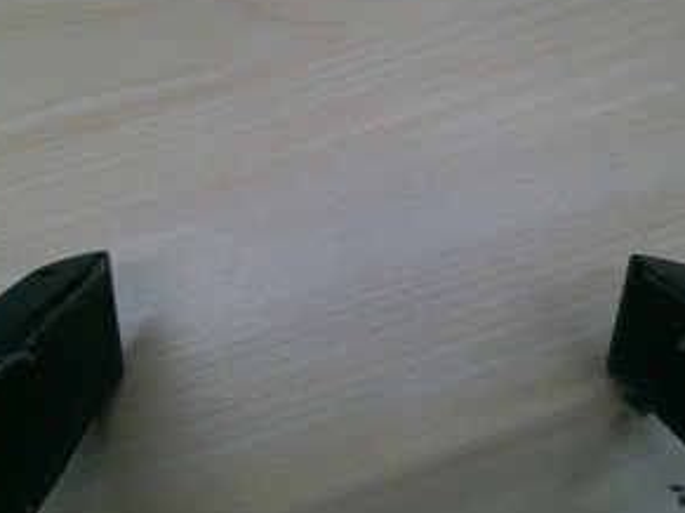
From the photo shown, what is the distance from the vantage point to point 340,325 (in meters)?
0.106

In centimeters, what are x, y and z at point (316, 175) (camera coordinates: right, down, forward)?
(-0.6, -1.9, 12.0)

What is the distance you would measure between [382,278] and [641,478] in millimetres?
60

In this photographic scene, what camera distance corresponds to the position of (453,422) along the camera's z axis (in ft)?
0.325

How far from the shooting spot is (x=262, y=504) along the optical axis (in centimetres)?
9.2

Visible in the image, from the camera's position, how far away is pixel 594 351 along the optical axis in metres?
0.105

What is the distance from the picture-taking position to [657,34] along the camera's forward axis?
0.453 feet

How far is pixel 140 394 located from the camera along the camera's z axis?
0.325 ft

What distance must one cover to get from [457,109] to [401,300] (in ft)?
0.174

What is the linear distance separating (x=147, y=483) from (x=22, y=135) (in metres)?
0.090

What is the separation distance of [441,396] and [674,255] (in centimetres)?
6.0

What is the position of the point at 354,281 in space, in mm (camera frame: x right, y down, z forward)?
(2, 5, 110)

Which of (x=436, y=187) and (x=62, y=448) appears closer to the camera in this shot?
(x=62, y=448)

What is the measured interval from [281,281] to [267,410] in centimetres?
2.7

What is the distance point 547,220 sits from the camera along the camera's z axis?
117mm

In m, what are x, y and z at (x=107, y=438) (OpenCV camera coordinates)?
(-0.045, 0.035, 0.096)

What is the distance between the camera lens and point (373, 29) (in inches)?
5.49

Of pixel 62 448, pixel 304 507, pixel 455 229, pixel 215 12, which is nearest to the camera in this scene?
pixel 62 448

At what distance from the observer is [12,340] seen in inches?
2.49

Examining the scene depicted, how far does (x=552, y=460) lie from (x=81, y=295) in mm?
87

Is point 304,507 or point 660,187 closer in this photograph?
point 304,507

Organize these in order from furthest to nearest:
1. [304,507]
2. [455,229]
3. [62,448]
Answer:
[455,229], [304,507], [62,448]
